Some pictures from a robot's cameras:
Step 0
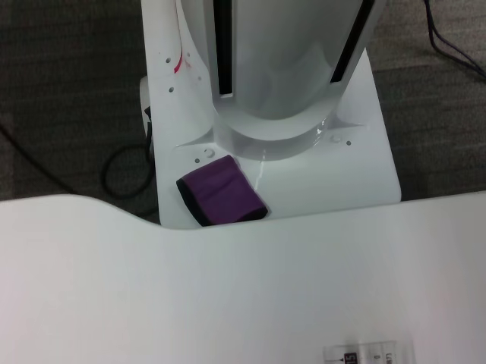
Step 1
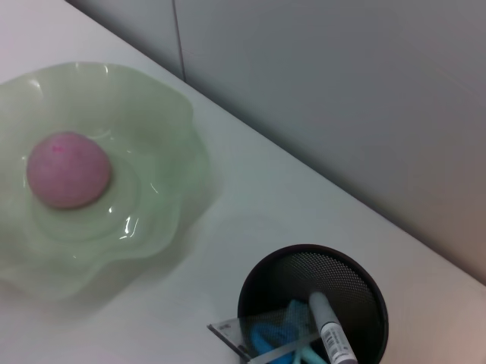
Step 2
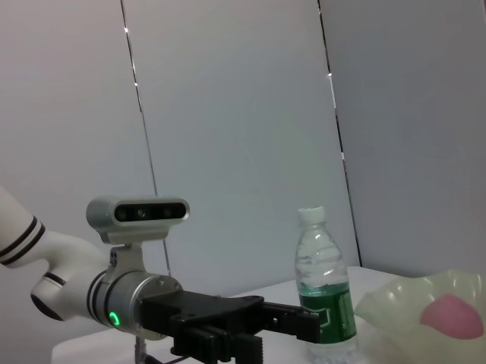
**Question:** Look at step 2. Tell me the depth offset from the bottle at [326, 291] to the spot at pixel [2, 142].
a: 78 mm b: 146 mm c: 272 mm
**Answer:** c

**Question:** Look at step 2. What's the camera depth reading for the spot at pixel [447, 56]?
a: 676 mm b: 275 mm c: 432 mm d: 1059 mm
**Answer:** a

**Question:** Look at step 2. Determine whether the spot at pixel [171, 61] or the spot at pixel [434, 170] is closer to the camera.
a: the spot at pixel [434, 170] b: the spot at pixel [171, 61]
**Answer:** a

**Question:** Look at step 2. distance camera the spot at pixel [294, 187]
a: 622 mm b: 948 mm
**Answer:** b

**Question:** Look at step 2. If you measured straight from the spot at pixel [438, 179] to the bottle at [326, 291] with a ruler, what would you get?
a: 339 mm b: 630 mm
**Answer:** a

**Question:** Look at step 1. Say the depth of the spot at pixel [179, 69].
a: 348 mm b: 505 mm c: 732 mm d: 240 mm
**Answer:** b

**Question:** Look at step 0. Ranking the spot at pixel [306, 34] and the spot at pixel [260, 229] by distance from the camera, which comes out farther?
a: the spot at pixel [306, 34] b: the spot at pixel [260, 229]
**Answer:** a

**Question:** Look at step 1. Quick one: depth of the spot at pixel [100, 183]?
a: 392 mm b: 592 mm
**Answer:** a

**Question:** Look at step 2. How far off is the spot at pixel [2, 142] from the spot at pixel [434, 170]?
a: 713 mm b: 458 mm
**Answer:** a

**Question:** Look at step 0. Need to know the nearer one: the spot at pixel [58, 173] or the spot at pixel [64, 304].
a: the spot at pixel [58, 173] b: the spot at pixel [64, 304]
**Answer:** b

